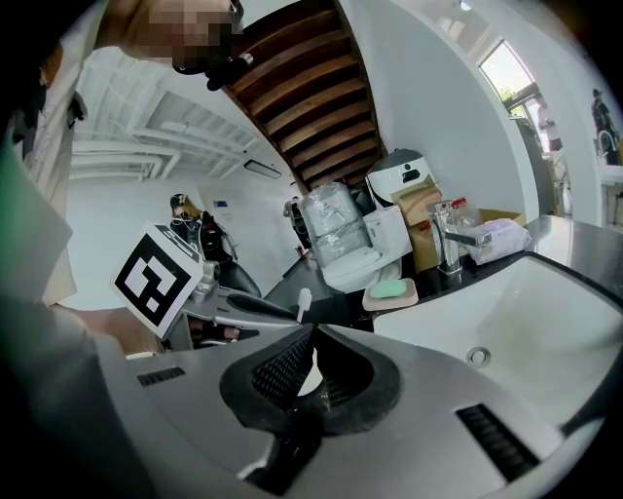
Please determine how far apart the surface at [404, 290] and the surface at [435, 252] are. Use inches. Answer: Best guess: 20.7 in.
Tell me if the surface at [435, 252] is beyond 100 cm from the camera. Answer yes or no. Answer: no
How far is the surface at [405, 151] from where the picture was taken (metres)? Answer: Roughly 1.005 m from the viewpoint.
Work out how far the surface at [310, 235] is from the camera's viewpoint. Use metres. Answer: Roughly 1.527 m.
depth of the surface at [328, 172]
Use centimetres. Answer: Estimated at 221.6 cm.
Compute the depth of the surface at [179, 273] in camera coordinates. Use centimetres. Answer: Somewhere near 8.7 cm.
